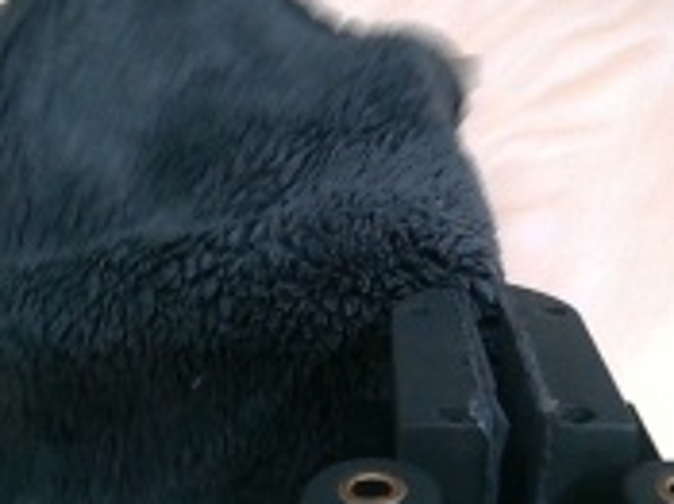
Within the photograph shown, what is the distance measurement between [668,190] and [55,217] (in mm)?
180

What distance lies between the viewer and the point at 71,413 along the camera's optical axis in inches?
5.89

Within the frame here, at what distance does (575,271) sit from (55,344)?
14.3 centimetres

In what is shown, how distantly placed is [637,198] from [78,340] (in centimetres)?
17.7

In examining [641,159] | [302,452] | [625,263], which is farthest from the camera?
[641,159]

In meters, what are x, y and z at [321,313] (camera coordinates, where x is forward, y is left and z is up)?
(0.129, 0.002, -0.010)

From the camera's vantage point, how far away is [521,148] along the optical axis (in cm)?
25.5

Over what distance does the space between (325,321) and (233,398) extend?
0.02 m

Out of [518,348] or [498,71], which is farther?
[498,71]

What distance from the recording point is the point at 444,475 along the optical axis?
7.7 centimetres

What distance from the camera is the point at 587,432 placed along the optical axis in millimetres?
77

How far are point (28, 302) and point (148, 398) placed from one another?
0.03 metres

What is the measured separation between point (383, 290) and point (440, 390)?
0.143ft

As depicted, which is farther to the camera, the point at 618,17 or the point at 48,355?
the point at 618,17

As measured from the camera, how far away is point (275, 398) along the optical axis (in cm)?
13.4

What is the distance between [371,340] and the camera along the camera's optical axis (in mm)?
126

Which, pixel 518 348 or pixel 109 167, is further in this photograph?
pixel 109 167

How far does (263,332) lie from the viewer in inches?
5.18

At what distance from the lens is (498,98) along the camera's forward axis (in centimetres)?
26.7

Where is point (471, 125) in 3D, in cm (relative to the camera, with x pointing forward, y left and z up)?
(25.7, -4.2, 3.9)

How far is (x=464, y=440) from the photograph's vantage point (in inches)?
3.03

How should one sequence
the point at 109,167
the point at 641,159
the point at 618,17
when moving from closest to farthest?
1. the point at 109,167
2. the point at 641,159
3. the point at 618,17

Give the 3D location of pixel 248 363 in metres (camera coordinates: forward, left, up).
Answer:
(0.134, 0.014, -0.018)
